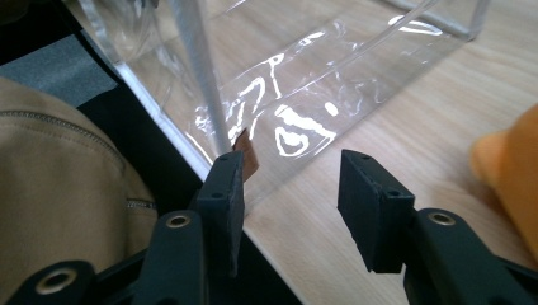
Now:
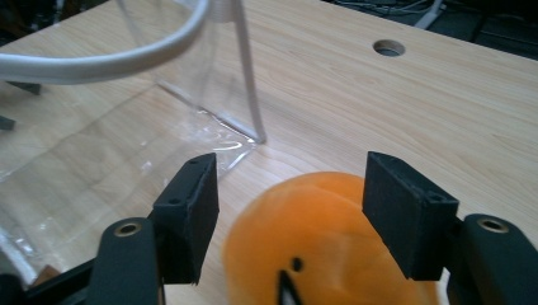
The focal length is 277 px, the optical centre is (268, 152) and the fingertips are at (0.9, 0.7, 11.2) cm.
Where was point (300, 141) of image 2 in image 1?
[532, 43]
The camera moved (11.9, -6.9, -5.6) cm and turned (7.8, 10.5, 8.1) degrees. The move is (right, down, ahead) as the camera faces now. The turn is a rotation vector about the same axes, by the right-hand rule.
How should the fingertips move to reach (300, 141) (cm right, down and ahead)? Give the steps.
Same point in image 1: (532, 43)
Lens distortion: small
Corrected for the turn = (532, 43) rotated by (-7.8, -10.5, -8.1) degrees = (428, 69)
Parallax in x = 428 - 300 = 128 px
Pixels from centre = 428 - 268 = 160 px
Depth = (focal length * move right - pixels from centre * move ahead) / parallax = (277 * 11.9 - 160 * (-5.6)) / 128 = (3296.3 - (-896)) / 128 = 4192.3 / 128 = 32.8 cm
Right of the camera = (x - centre x) * depth / focal length = (300 - 268) * 32.8 / 277 = 3.8 cm
Down from the camera = (y - centre y) * depth / focal length = (141 - 152) * 32.8 / 277 = -1.3 cm
From the fingertips = (right, down, depth) - fingertips = (3.8, -1.3, 32.8) - (0.9, 0.7, 11.2) = (2.9, -2.0, 21.6) cm
Between the fingers? no
